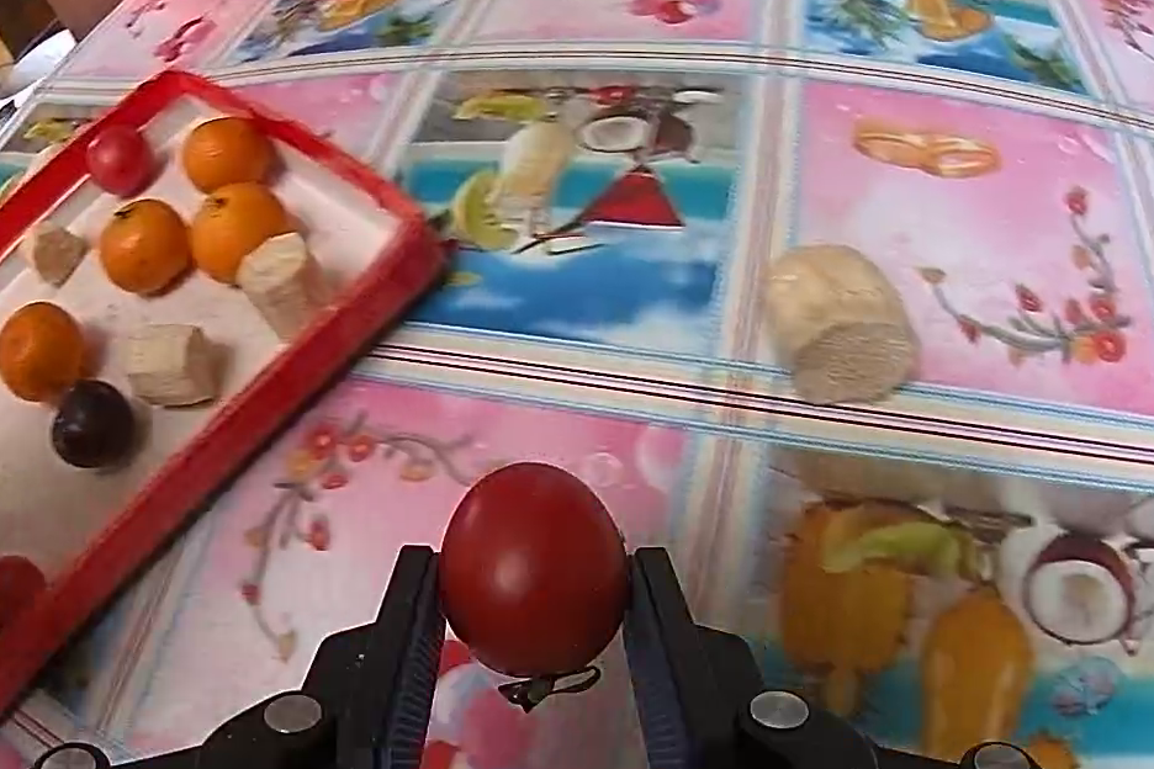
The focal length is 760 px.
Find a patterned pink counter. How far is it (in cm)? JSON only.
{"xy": [941, 44], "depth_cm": 25.6}
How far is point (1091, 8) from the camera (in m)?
0.259
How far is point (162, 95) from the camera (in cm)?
31.1
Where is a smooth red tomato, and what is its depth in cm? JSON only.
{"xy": [533, 585], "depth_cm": 10.3}
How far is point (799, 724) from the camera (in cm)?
7.4
